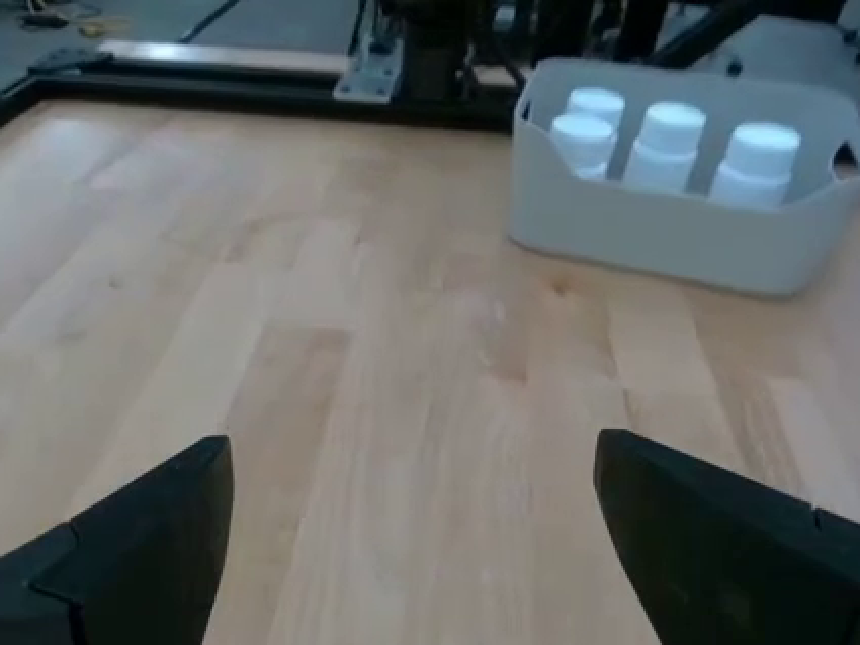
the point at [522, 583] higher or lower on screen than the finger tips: Lower.
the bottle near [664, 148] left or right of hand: Right.
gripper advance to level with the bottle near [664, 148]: 12.8 inches.
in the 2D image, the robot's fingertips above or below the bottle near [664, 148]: Below.
